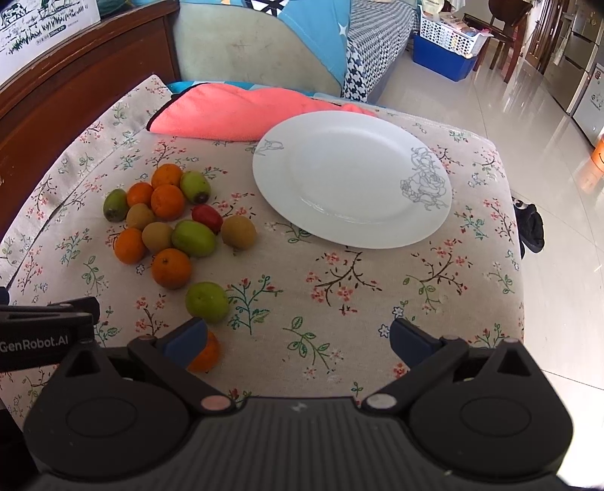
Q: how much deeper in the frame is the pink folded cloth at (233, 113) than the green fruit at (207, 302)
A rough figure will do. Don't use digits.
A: Thirteen centimetres
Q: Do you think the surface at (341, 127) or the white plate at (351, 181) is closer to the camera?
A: The white plate at (351, 181)
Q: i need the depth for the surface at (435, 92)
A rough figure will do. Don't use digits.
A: One hundred thirteen centimetres
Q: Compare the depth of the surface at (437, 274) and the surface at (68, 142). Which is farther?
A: The surface at (68, 142)
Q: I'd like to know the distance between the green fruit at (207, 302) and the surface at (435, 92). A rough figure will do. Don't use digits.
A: One hundred forty-nine centimetres
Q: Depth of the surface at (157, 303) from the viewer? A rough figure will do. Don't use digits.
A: Twenty centimetres
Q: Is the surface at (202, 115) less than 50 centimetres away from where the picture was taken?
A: Yep
